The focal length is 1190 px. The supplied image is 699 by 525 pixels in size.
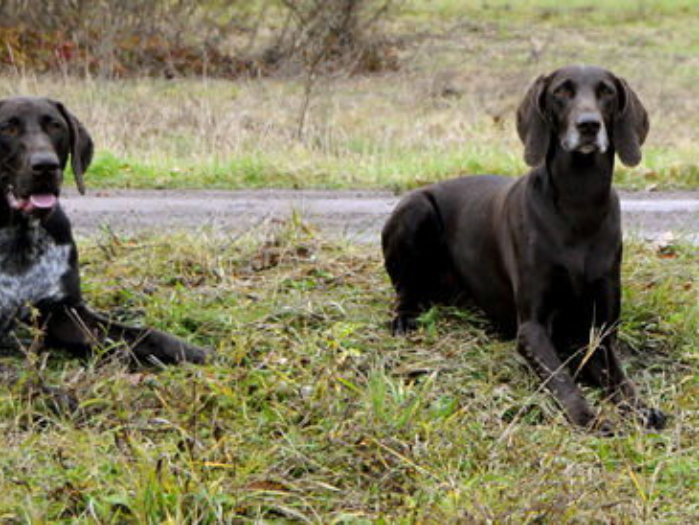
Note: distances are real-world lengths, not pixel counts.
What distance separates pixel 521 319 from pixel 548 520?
1.61 m

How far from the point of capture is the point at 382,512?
134 inches

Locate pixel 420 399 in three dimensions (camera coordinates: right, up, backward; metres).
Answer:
(0.23, -0.45, -3.93)

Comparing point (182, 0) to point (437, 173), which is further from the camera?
point (182, 0)

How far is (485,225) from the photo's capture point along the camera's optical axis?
5.21 m

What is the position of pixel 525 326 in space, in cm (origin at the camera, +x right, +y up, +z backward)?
(69, -25, -463)

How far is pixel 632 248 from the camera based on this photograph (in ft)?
21.2

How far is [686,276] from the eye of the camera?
5.92m

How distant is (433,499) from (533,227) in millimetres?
1549

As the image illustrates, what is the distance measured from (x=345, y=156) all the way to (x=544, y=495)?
7.83 m

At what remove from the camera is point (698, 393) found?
14.4 feet

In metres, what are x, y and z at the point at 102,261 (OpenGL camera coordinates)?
(-1.25, 0.00, -6.21)

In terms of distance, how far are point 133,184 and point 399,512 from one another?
6527 mm

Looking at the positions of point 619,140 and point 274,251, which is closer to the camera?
point 619,140

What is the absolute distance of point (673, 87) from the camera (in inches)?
755

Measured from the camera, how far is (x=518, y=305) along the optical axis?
186 inches

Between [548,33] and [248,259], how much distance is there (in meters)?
23.1

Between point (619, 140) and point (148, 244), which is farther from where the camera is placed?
point (148, 244)

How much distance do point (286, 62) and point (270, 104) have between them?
4153 mm

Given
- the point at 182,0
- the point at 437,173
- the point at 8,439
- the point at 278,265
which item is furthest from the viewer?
the point at 182,0

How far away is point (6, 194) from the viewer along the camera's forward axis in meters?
4.68

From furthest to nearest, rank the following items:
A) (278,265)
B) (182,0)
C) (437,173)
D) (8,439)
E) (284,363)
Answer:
(182,0) → (437,173) → (278,265) → (284,363) → (8,439)

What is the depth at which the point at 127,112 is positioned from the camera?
12.6 m
